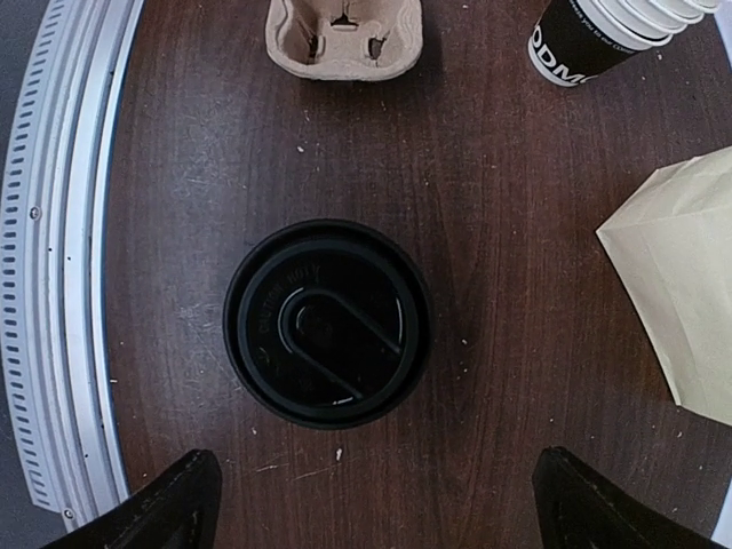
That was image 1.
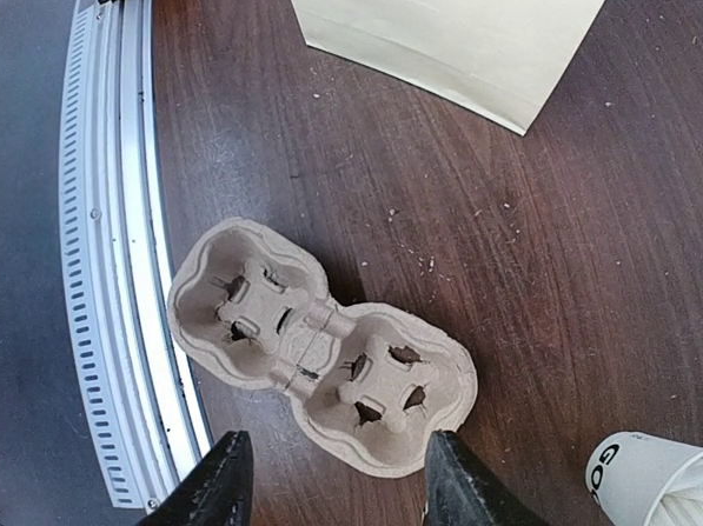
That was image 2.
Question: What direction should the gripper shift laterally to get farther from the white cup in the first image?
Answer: left

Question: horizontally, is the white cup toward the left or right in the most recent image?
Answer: right

